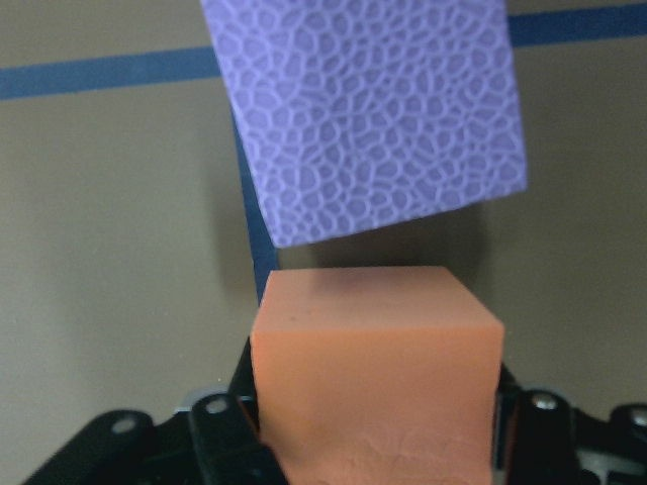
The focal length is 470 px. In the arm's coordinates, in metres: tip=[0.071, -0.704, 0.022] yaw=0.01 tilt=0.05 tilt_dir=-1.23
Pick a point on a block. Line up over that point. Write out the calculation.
Block: at (376, 361)
Spot straight below the gripper: (365, 355)
Error right in the picture ≈ 0.000 m
Error up in the picture ≈ 0.020 m
Picture right, in the arm's axes = (cos(yaw), sin(yaw)) = (cos(0.01), sin(0.01)) = (1.000, 0.010)
Picture up, in the arm's axes = (-sin(yaw), cos(yaw)) = (-0.010, 1.000)
Move = error right × picture right + error up × picture up = 0.000 × (1.000, 0.010) + 0.020 × (-0.010, 1.000) = (0.000, 0.020) m
Target = tip + move = (0.071, -0.704) + (0.000, 0.020) = (0.071, -0.684) m
Length of the move = √(0.000² + 0.020²) = 0.02000 m
Lined up already (within 0.02 m)? 0.02000 ≥ 0.02, so no
